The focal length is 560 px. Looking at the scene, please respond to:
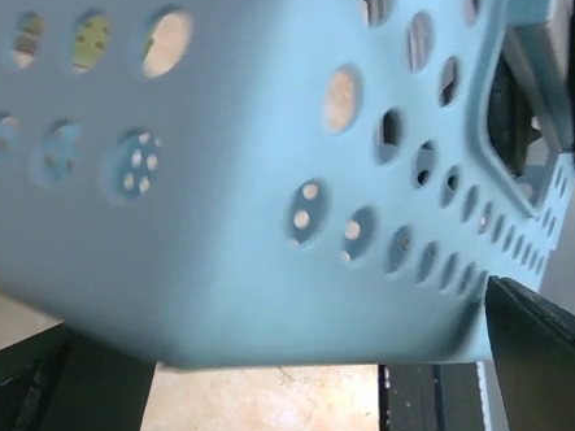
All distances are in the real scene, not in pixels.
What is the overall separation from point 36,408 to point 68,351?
0.013 meters

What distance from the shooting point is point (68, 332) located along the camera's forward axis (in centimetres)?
10.4

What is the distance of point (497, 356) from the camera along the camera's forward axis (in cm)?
13.5

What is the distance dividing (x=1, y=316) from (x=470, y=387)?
0.390m

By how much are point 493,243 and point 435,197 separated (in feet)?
0.130

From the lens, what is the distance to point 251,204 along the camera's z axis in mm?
69

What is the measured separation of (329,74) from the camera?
74mm

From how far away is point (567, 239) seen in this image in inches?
29.11

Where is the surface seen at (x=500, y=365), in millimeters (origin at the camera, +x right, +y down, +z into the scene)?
(52, 37, 134)

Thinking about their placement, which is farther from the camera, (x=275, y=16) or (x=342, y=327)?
(x=342, y=327)

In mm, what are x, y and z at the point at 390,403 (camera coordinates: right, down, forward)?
(83, 151, 447)

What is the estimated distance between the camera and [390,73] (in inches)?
3.38

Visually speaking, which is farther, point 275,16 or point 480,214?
point 480,214

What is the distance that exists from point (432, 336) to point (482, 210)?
31 mm

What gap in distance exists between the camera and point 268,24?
2.63 inches

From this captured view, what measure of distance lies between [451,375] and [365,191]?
17.94 inches

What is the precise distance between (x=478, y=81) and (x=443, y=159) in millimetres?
18

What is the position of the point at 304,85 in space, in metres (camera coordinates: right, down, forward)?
(0.002, -0.017, 0.071)

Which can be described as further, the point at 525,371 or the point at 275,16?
the point at 525,371

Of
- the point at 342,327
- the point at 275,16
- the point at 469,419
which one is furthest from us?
the point at 469,419

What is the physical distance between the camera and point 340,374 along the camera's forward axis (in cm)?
43.3

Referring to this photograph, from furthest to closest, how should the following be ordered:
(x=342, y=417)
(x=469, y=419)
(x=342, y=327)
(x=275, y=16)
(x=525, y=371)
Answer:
(x=469, y=419) → (x=342, y=417) → (x=525, y=371) → (x=342, y=327) → (x=275, y=16)

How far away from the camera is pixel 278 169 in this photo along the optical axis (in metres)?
0.071
